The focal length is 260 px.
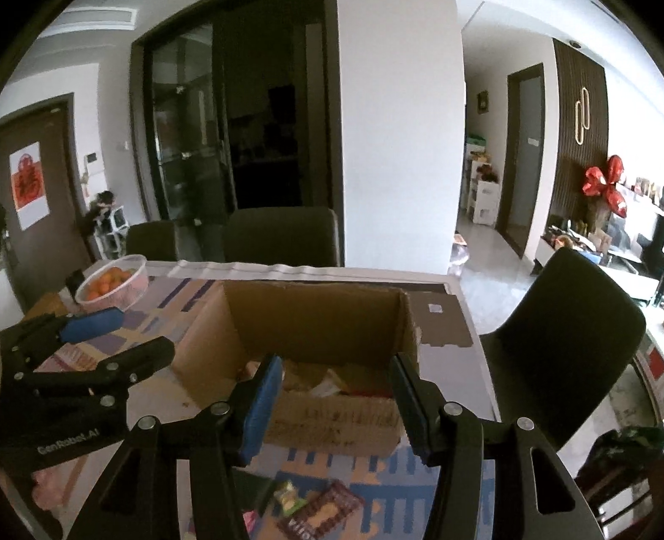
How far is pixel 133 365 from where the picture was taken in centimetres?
9.6

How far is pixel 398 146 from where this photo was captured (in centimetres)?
114.7

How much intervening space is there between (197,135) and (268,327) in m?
1.667

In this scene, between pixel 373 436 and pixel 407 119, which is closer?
pixel 373 436

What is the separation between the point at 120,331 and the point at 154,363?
531mm

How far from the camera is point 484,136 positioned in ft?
10.107

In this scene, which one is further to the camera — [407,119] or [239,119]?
[239,119]

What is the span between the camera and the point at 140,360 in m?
0.103

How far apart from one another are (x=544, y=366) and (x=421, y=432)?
0.660 meters

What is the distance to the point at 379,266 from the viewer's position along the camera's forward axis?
1.491 m

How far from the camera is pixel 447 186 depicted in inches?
46.88

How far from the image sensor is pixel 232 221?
0.801 metres

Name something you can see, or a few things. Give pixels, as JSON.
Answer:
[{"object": "brown biscuit pack", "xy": [322, 515]}]

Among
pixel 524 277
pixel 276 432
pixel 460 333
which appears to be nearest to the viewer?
pixel 276 432

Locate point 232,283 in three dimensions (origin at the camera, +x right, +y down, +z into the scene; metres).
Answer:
(-0.129, 0.017, 0.321)

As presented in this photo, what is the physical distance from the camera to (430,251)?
1386mm

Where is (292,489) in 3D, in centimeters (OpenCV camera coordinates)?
(-4.6, 23.9, 20.9)

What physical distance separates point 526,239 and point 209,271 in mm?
2776
